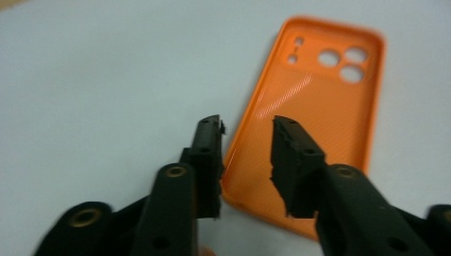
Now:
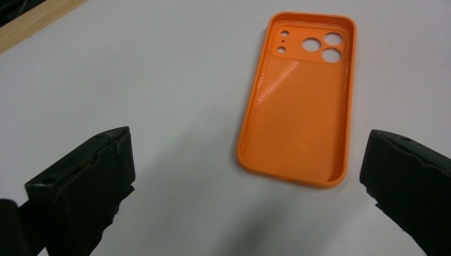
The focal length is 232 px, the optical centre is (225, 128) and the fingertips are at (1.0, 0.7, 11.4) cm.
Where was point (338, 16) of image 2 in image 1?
[365, 29]
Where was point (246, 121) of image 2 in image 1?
[237, 139]
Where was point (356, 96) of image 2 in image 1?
[378, 127]
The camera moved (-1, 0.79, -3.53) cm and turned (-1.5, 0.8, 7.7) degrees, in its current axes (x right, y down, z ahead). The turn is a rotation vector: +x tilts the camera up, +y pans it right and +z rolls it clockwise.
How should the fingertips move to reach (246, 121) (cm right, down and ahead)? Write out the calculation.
In image 1: (237, 139)
Lens distortion: small
Corrected for the turn = (237, 139) rotated by (1.5, -0.8, -7.7) degrees = (235, 131)
Shift in x = 235 - 246 = -11 px
Pixels from centre = 235 - 225 = 10 px
Depth = (focal length × move right - pixels from centre × move ahead) / shift = (232 × (-1) - 10 × (-3.53)) / (-11) = (-232 - (-35.3)) / (-11) = -196.7 / (-11) = 17.9 cm
Right of the camera = (x - centre x) × depth / focal length = (246 - 225) × 17.9 / 232 = 1.6 cm
Down from the camera = (y - centre y) × depth / focal length = (121 - 128) × 17.9 / 232 = -0.5 cm
Offset = (right, down, depth) - fingertips = (1.6, -0.5, 17.9) - (1.0, 0.7, 11.4) = (0.6, -1.2, 6.5) cm
Between the fingers? no
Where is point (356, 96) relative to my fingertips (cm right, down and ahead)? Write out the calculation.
In image 1: (378, 127)
Lens distortion: small
Corrected for the turn = (378, 127) rotated by (1.5, -0.8, -7.7) degrees = (372, 101)
Shift in x = 372 - 356 = 16 px
Pixels from centre = 372 - 225 = 147 px
Depth = (focal length × move right - pixels from centre × move ahead) / shift = (232 × (-1) - 147 × (-3.53)) / 16 = (-232 - (-518.91)) / 16 = 286.91 / 16 = 17.9 cm
Right of the camera = (x - centre x) × depth / focal length = (356 - 225) × 17.9 / 232 = 10.1 cm
Down from the camera = (y - centre y) × depth / focal length = (96 - 128) × 17.9 / 232 = -2.5 cm
Offset = (right, down, depth) - fingertips = (10.1, -2.5, 17.9) - (1.0, 0.7, 11.4) = (9.1, -3.2, 6.5) cm
Between the fingers? no
